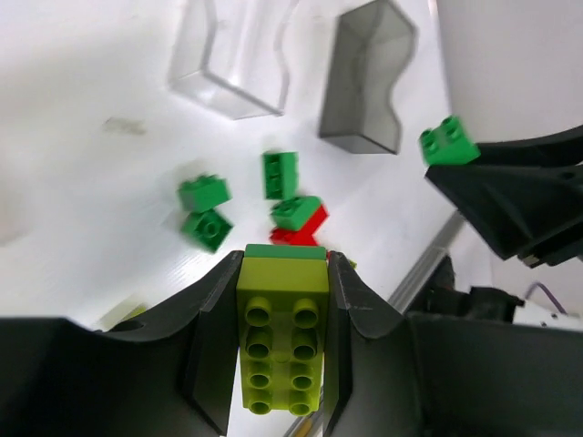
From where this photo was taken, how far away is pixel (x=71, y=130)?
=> 25.0 cm.
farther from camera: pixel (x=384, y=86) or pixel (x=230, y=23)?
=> Pixel (x=384, y=86).
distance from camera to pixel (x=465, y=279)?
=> 77.0 cm.
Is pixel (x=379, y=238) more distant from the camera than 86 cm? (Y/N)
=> N.
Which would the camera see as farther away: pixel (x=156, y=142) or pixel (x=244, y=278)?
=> Pixel (x=156, y=142).
